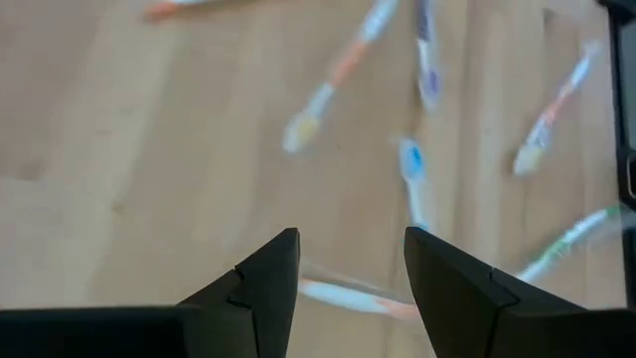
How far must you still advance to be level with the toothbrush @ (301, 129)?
Around 13.8 cm to go.
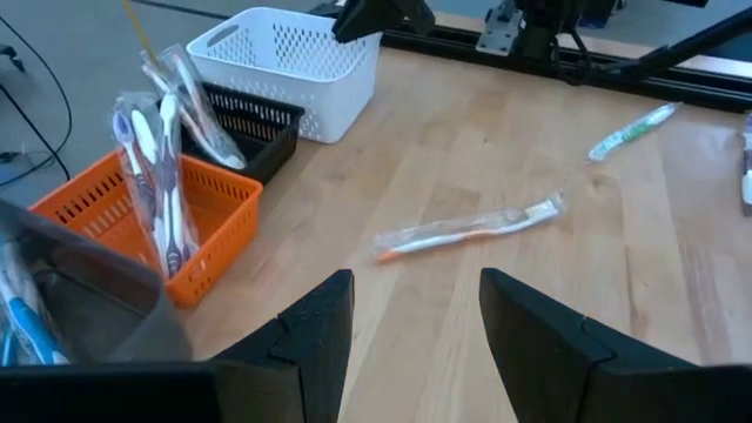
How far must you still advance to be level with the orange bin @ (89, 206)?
Around 21.6 cm to go.
